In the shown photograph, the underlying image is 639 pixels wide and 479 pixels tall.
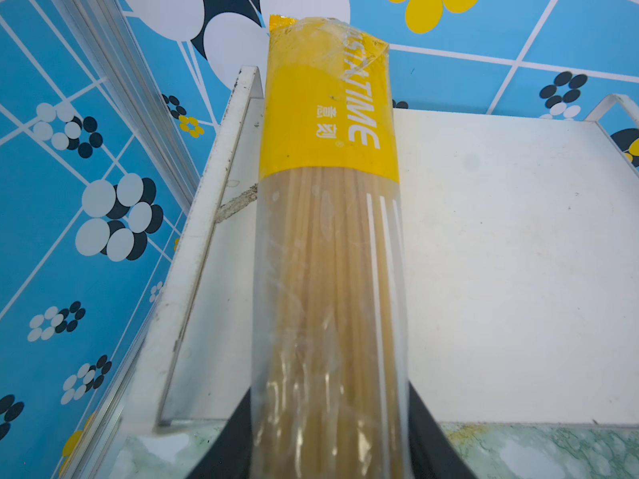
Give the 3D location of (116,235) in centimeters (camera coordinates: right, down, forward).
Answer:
(-29.2, -0.7, 39.9)

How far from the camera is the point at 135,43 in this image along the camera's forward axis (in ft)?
1.03

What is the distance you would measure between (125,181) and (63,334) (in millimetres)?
196

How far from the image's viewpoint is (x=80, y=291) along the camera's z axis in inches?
14.45

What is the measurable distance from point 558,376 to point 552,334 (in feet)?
0.06

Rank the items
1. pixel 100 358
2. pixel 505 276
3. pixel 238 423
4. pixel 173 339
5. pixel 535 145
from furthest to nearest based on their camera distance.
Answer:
pixel 100 358 > pixel 535 145 > pixel 505 276 > pixel 173 339 > pixel 238 423

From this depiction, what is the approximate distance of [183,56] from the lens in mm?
320

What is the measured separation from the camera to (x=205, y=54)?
0.31 metres

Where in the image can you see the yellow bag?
(328, 248)

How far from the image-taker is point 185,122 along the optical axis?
404mm

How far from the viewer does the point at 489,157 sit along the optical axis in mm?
187

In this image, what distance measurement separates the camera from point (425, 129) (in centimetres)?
19.9

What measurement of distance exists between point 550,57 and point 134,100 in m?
0.47

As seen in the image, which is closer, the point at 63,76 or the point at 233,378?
the point at 233,378

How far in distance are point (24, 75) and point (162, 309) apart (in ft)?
1.02

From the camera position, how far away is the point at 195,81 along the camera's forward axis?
34.4cm

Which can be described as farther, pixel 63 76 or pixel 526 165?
pixel 63 76

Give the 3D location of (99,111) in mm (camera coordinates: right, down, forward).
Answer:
(-266, -145, 327)
